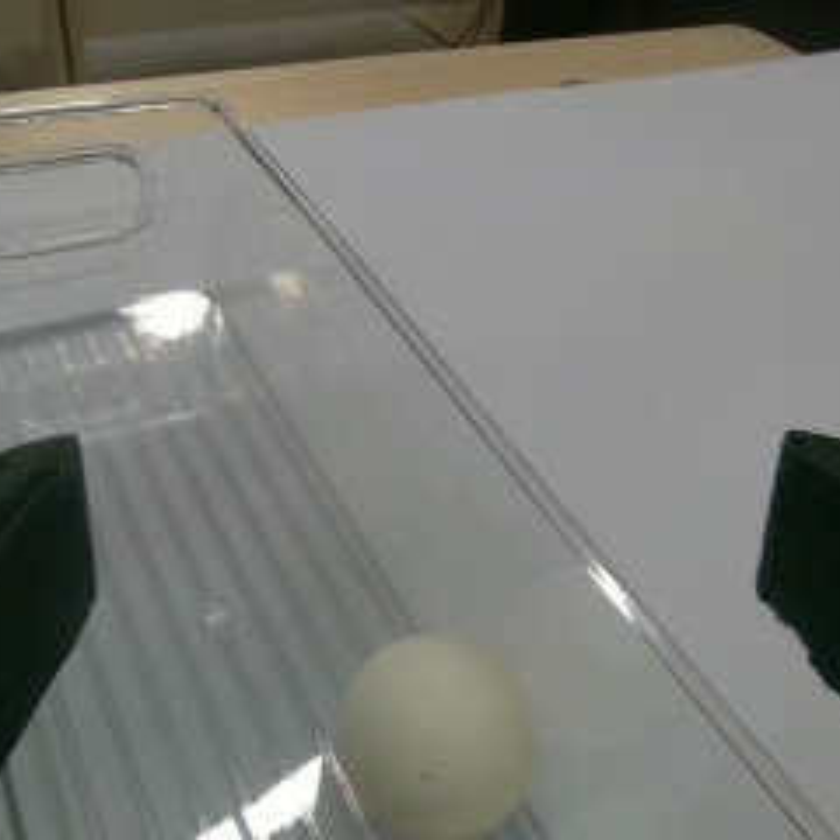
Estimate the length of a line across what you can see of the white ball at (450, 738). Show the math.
Actual size: about 4.0 cm
Endpoints: (337, 738), (533, 738)
Size in the image = 533 - 337 = 196 px
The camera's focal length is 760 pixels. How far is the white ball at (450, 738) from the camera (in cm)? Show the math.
Distance = focal length * actual size / size in the image = 760 * 4.0 / 196 = 15.5 cm
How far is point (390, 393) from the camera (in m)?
0.180
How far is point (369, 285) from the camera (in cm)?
17.5
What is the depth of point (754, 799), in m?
0.112
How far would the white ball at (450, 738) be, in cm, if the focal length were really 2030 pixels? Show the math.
Distance = focal length * actual size / size in the image = 2030 * 4.0 / 196 = 41.4 cm
